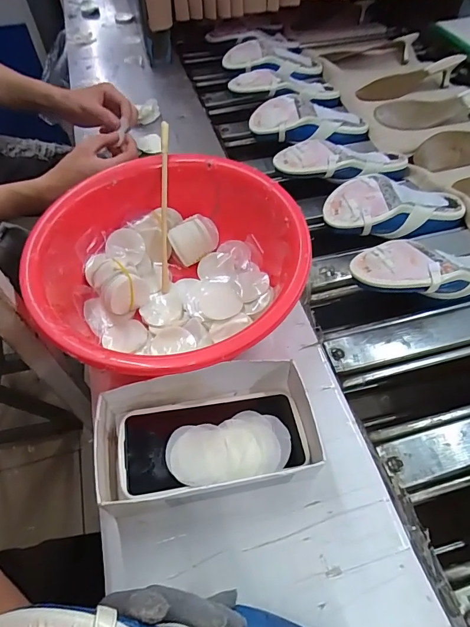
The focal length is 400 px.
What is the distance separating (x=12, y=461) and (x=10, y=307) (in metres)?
1.034

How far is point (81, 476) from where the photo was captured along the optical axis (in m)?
1.171

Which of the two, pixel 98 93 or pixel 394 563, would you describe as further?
pixel 98 93

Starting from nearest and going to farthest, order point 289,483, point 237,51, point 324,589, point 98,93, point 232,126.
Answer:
point 324,589 < point 289,483 < point 98,93 < point 232,126 < point 237,51

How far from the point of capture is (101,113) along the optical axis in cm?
61.8

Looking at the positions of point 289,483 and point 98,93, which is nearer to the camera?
point 289,483

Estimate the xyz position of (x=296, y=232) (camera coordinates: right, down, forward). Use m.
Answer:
(0.064, -0.084, 0.412)

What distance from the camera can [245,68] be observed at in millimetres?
856

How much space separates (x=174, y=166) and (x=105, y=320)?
0.204 meters

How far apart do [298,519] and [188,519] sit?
9.7 cm

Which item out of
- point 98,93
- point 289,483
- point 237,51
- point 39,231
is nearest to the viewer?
point 289,483

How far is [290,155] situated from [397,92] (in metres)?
0.424

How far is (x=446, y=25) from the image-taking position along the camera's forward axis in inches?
39.39

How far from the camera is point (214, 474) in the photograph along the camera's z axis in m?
0.344

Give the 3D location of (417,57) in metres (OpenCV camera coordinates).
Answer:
(0.462, -0.650, 1.009)

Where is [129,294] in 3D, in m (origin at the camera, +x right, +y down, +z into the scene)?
(-0.119, -0.022, 0.448)

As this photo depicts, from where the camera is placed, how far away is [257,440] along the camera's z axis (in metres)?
0.356

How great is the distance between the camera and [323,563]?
1.085 ft

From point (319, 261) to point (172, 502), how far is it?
1.204ft

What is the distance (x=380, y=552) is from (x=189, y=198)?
437mm

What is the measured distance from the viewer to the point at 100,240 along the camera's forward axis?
0.486 meters

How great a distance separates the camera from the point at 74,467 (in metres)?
1.184

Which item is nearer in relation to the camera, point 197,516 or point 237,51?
point 197,516
